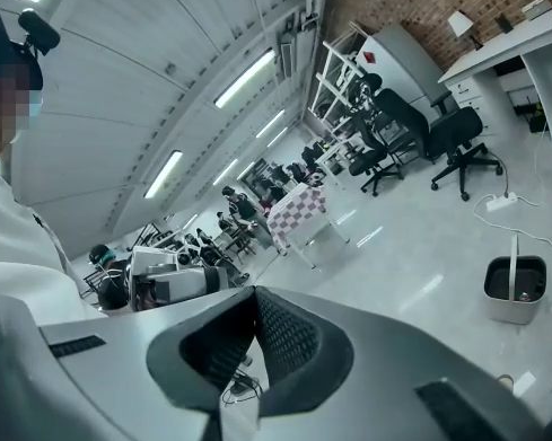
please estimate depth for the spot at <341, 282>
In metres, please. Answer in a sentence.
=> It's roughly 1.48m from the lens.
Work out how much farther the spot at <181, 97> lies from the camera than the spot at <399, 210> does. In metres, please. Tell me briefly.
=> 0.26m more distance.
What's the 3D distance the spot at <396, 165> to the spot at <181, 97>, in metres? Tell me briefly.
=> About 3.09m apart.
